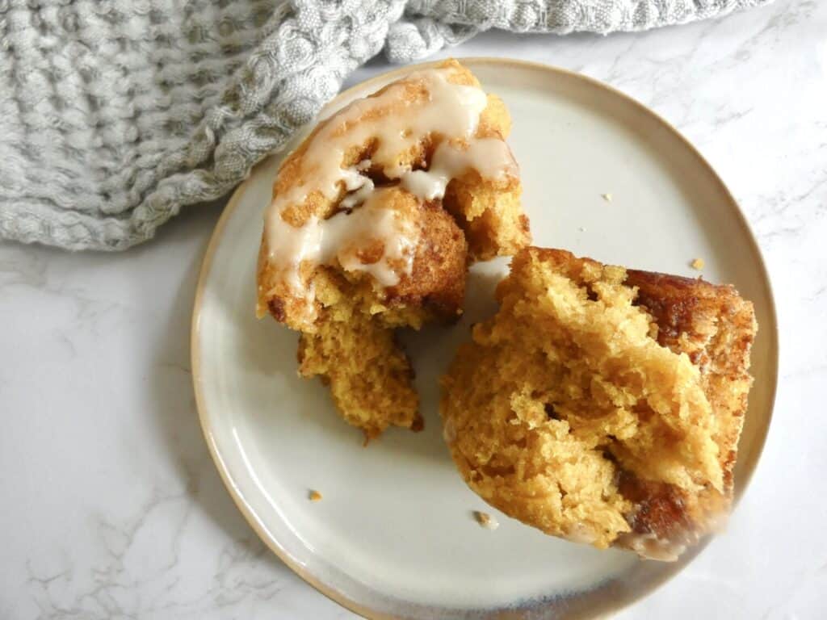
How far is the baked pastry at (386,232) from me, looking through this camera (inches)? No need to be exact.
approx. 10 in
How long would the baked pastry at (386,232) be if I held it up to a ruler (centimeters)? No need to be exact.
approx. 11 cm
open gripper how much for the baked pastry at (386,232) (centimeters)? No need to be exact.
approx. 8 cm
